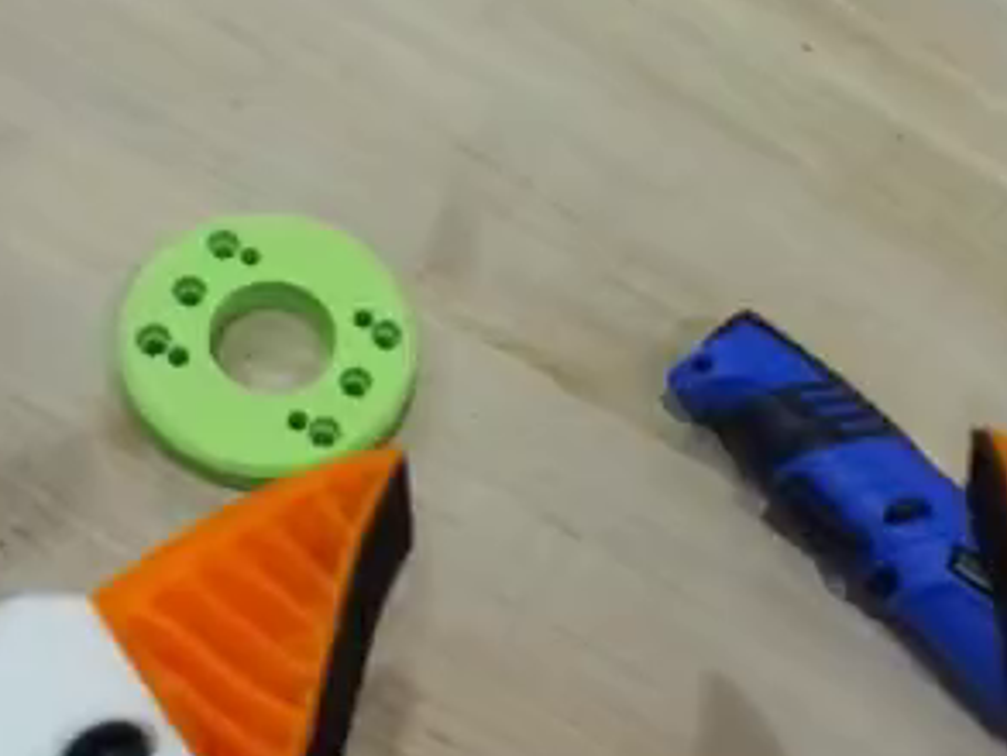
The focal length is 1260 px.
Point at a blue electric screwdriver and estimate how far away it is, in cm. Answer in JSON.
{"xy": [860, 496], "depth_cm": 41.5}
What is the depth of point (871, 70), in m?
0.53
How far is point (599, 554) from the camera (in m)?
0.42
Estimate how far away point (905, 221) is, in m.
0.51
